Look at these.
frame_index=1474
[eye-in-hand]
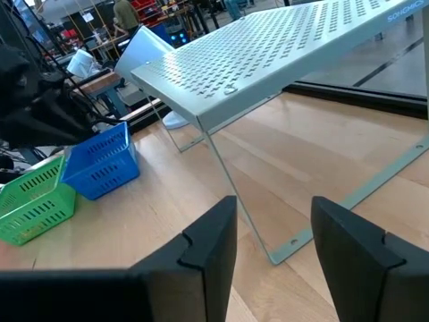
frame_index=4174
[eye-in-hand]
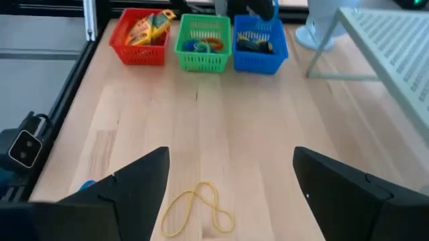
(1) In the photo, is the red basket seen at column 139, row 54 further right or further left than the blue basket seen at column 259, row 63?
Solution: left
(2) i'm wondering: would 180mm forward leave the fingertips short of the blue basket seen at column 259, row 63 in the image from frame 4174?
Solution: yes
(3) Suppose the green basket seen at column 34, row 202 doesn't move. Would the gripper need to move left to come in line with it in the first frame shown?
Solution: yes
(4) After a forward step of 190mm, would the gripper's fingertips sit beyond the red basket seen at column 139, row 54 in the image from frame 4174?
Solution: no
